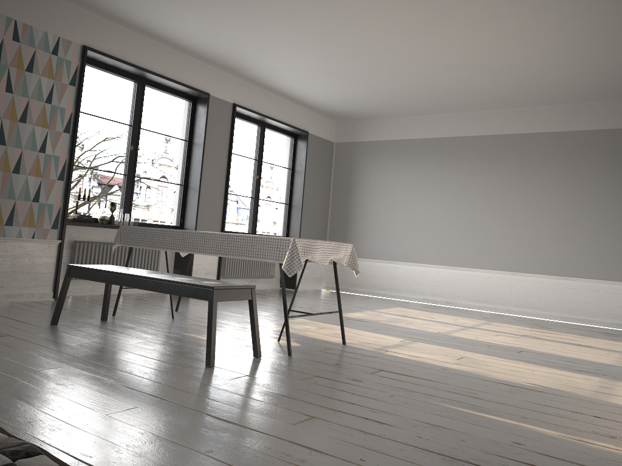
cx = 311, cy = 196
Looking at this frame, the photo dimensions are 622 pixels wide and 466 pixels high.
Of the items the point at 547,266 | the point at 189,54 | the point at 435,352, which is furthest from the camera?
the point at 547,266

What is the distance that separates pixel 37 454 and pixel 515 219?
720 cm

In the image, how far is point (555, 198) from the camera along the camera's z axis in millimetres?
7502

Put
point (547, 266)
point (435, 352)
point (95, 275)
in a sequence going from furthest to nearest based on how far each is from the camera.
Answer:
1. point (547, 266)
2. point (435, 352)
3. point (95, 275)

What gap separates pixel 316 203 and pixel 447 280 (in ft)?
8.26

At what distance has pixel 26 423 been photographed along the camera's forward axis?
6.58 ft

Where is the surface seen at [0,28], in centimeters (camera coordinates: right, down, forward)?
(-284, -154, 491)

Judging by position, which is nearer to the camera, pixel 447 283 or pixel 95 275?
pixel 95 275

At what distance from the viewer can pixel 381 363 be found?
11.7 feet

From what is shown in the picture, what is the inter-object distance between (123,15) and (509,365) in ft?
16.3

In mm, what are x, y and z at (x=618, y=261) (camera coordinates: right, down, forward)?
(3993, 845, 6989)

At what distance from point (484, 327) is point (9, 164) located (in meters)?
5.08

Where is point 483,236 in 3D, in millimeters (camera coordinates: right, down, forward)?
(2563, 605, 8000)

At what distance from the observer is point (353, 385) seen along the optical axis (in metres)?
2.94

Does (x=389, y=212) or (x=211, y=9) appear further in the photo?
(x=389, y=212)

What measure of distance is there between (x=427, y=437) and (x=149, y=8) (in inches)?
191

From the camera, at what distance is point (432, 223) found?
8.47 meters

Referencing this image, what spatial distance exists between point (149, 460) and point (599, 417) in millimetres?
2202

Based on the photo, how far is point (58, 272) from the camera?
537cm

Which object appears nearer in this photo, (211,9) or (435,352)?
(435,352)

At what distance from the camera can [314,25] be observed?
5.53m

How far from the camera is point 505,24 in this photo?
5153mm

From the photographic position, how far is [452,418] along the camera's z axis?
248 cm
